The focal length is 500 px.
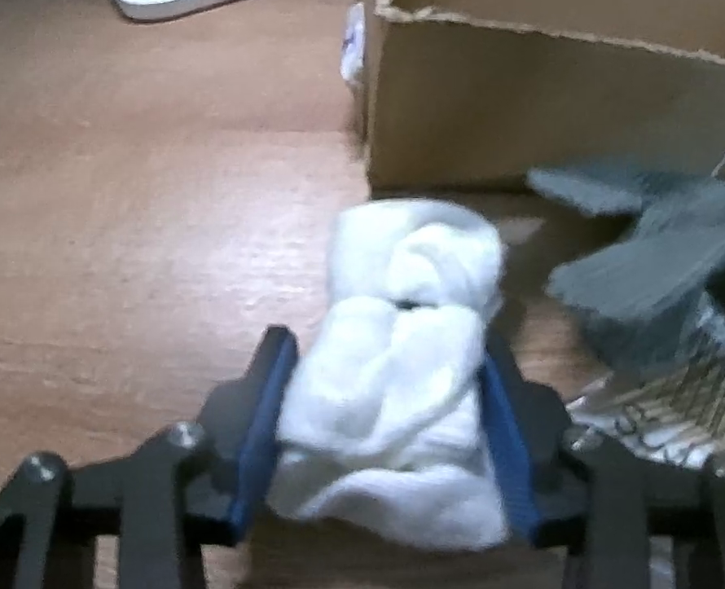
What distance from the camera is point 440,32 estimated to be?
0.391ft

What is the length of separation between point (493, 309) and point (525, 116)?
0.07 metres

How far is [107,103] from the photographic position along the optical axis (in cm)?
19.4

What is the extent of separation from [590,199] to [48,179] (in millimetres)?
194

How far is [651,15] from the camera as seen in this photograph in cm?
21.9

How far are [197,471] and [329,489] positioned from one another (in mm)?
32

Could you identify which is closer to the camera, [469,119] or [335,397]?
[335,397]

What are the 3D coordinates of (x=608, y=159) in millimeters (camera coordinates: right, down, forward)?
(93, -49, 168)

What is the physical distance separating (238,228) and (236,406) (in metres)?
0.08

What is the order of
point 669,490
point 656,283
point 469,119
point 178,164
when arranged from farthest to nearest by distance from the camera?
point 178,164 → point 469,119 → point 656,283 → point 669,490

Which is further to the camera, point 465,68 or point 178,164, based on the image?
point 178,164

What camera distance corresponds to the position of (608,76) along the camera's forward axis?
0.13 meters

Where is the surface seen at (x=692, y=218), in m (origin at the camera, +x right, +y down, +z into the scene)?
(0.094, -0.018, 0.120)

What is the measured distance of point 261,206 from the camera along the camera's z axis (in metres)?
0.17

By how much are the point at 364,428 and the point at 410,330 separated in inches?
1.00

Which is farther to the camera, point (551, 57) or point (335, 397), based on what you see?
point (551, 57)

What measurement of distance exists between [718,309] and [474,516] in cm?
8.6

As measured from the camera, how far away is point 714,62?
12.2 cm

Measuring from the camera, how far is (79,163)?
175 millimetres

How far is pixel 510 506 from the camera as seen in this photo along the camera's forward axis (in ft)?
0.27

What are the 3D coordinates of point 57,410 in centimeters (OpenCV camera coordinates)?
(-8.8, 3.7, 12.4)

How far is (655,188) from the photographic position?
13.6 cm

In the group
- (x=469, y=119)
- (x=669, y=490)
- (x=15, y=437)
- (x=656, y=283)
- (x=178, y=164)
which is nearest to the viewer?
(x=669, y=490)
